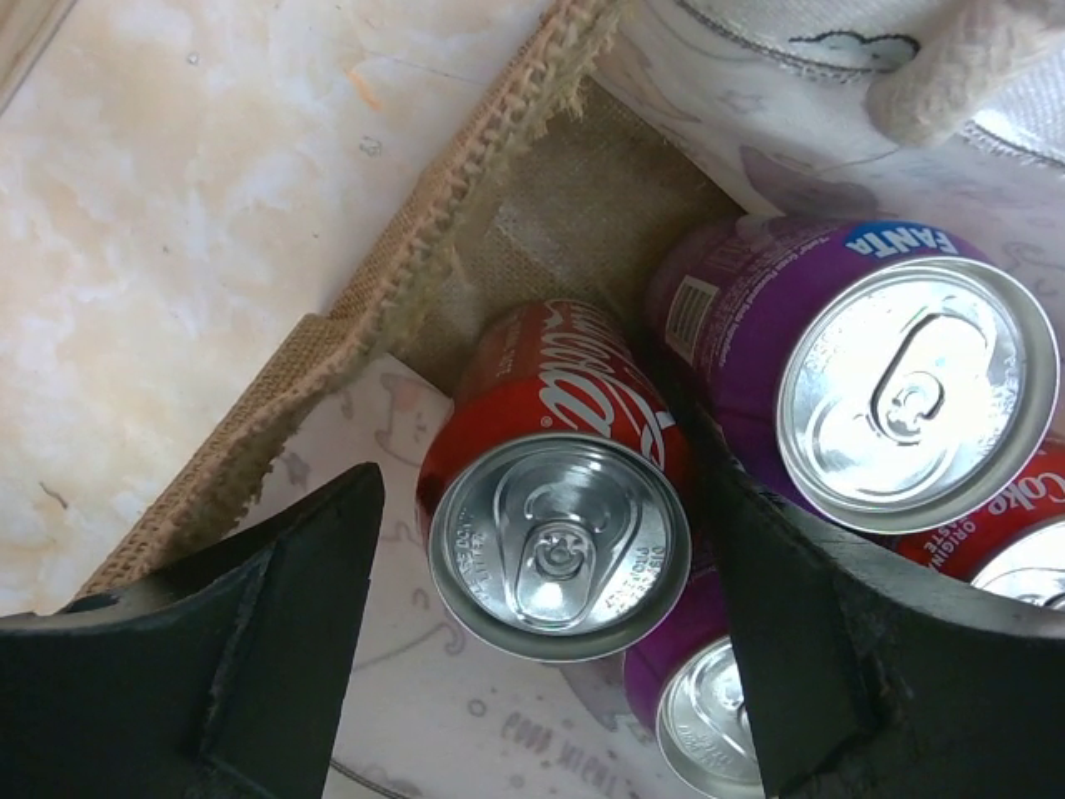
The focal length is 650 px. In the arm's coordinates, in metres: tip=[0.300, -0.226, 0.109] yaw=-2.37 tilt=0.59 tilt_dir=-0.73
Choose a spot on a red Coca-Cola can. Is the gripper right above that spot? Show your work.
Red Coca-Cola can: at (558, 541)
Going straight down, the gripper lands at: (545, 484)
Error right in the picture ≈ 0.004 m
Error up in the picture ≈ -0.004 m
Picture right, in the arm's axes = (cos(yaw), sin(yaw)) = (cos(-2.37), sin(-2.37)) = (-0.717, -0.697)
Picture up, in the arm's axes = (-sin(yaw), cos(yaw)) = (0.697, -0.717)
Move = error right * picture right + error up * picture up = 0.004 * (-0.717, -0.697) + (-0.004) * (0.697, -0.717) = (-0.006, 0.000) m
Goal = tip + move = (0.300, -0.226) + (-0.006, 0.000) = (0.294, -0.226) m
Distance to move = sqrt((-0.006)^2 + 0.000^2) = 0.006 m
Lined up (within 0.02 m)? 0.006 < 0.02, so yes
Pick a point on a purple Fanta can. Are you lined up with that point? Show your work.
Purple Fanta can: at (899, 392)
Going straight down, the gripper lands at: (545, 484)
Error right in the picture ≈ 0.068 m
Error up in the picture ≈ 0.028 m
Picture right, in the arm's axes = (cos(yaw), sin(yaw)) = (cos(-2.37), sin(-2.37)) = (-0.717, -0.697)
Picture up, in the arm's axes = (-sin(yaw), cos(yaw)) = (0.697, -0.717)
Move = error right * picture right + error up * picture up = 0.068 * (-0.717, -0.697) + 0.028 * (0.697, -0.717) = (-0.029, -0.067) m
Goal = tip + move = (0.300, -0.226) + (-0.029, -0.067) = (0.271, -0.293) m
Distance to move = sqrt((-0.029)^2 + (-0.067)^2) = 0.073 m
Lined up (within 0.02 m)? 0.073 >= 0.02, so no
